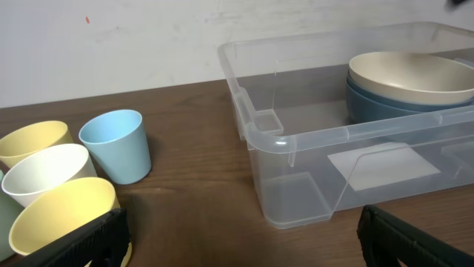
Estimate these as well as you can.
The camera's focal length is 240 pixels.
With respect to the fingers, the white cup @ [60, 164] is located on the left.
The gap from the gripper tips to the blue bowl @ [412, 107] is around thirty-one centimetres.
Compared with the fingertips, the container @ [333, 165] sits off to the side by eight centimetres to the right.
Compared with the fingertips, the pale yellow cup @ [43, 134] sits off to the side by twenty-six centimetres to the left.
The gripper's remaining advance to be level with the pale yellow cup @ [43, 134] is twenty-two centimetres.
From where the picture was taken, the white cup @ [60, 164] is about twenty-eight centimetres away.
